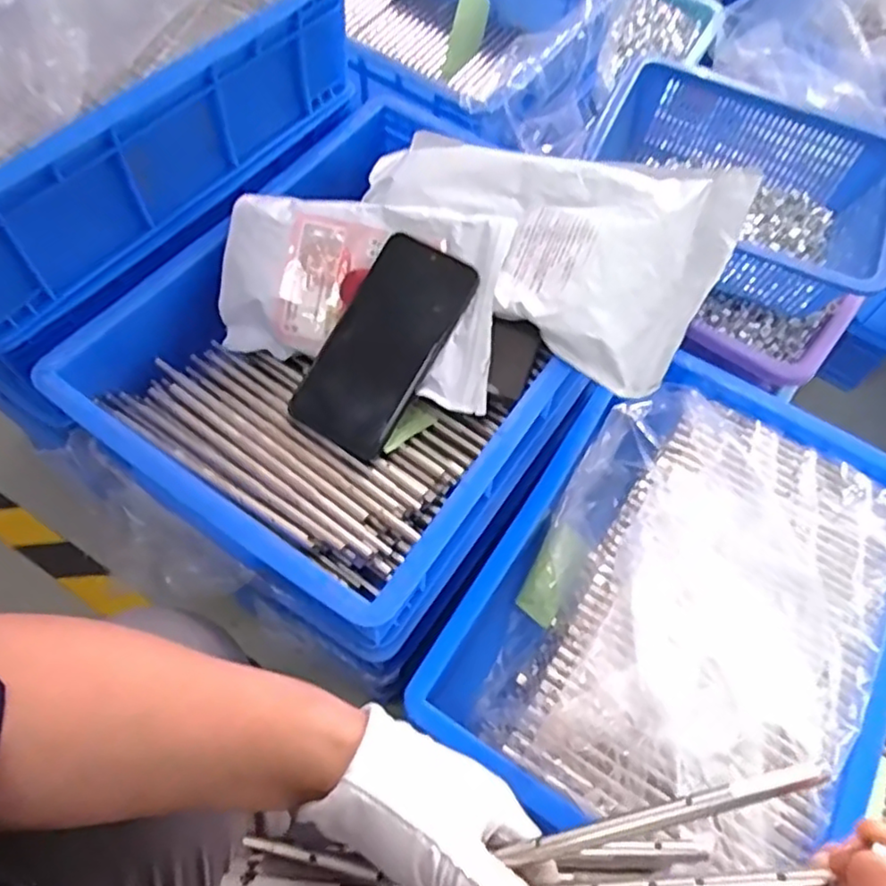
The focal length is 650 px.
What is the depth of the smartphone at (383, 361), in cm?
47.4
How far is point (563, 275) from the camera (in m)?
0.480
